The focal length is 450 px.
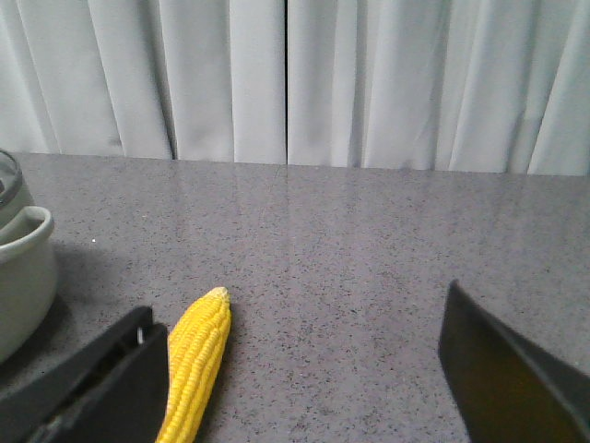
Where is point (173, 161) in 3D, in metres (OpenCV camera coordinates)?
(-0.204, -0.084, 0.783)

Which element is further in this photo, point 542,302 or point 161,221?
point 161,221

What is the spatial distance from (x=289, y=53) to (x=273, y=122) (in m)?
0.11

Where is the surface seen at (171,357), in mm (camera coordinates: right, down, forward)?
(-88, 107, 333)

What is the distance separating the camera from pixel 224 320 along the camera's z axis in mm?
387

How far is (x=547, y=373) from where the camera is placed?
0.08 m

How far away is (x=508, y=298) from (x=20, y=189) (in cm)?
46.7

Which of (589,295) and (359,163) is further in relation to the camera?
(359,163)

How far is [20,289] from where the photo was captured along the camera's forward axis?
1.206 ft

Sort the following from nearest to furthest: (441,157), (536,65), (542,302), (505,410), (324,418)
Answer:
1. (505,410)
2. (324,418)
3. (542,302)
4. (536,65)
5. (441,157)

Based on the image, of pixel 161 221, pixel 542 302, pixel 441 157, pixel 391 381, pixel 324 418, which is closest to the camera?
pixel 324 418

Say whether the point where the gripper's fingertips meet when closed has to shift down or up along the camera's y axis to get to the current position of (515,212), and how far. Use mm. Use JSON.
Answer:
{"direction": "up", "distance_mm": 29}

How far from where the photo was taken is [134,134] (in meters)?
0.78

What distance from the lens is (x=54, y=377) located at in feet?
0.27

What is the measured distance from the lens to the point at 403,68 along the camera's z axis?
67.7cm

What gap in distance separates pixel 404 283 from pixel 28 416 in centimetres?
45.0

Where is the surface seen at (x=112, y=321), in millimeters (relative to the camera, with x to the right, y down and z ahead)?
(-170, 105, 433)

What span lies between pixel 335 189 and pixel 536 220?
276 millimetres

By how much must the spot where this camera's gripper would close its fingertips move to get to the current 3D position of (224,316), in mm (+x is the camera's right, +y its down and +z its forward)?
(-61, 58, 272)

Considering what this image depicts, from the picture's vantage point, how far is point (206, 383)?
331mm

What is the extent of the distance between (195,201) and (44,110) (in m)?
0.34

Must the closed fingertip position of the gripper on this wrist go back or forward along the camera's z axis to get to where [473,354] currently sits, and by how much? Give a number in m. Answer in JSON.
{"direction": "back", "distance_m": 0.020}

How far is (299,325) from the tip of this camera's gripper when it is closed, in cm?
32.2

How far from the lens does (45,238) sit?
0.34m

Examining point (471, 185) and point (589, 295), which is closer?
point (589, 295)

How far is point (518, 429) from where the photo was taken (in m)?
0.08

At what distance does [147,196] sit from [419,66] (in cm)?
44.5
